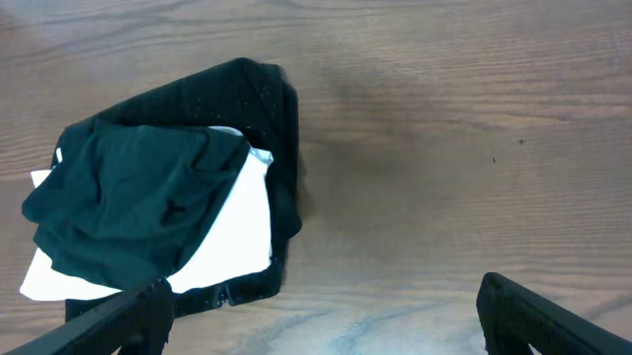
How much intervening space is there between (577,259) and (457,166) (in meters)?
0.144

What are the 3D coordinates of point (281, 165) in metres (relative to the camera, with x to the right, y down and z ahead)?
(-0.037, -0.013, 0.323)

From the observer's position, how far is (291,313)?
0.333 m

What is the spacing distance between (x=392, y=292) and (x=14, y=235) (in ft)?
1.565

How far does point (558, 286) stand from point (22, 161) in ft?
2.215

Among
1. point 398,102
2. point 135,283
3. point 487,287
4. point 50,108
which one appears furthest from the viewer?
point 50,108

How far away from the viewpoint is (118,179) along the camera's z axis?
10.17 inches

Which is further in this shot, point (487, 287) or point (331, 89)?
point (331, 89)

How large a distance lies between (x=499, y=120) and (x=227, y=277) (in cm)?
33.9

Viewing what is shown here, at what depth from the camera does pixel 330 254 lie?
34.7 cm

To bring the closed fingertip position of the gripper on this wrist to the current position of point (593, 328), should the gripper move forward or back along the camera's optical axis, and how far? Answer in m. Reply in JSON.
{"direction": "back", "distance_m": 0.034}

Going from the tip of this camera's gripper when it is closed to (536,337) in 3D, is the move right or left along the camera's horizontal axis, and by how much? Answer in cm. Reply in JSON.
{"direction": "right", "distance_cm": 4.9}

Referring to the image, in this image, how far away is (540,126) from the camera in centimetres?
35.9

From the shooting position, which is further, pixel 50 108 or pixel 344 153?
pixel 50 108

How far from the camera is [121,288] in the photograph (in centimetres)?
24.9

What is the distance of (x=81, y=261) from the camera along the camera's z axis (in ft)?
0.804

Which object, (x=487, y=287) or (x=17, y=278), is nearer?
(x=487, y=287)

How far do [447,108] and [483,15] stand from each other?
0.149 m

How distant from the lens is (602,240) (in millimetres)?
315

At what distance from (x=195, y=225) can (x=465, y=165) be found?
0.287 meters

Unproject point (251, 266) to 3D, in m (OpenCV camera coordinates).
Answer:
(-0.059, 0.078, 0.280)

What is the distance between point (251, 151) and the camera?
0.986ft

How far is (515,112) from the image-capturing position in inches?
14.49

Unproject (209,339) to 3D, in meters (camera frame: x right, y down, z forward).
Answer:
(-0.115, 0.171, 0.336)

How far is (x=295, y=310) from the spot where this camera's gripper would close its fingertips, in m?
0.262

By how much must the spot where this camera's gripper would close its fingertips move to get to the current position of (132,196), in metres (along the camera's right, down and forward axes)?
(-0.140, -0.019, 0.147)

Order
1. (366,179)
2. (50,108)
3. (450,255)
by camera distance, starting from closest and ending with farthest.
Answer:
(450,255) → (366,179) → (50,108)
